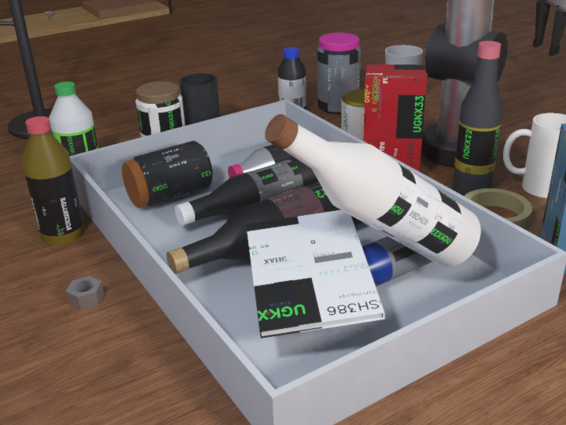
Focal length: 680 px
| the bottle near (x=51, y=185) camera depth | 93 cm |
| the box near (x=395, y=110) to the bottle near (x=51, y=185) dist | 51 cm |
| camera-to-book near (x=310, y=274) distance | 78 cm |
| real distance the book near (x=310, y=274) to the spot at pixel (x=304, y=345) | 8 cm |
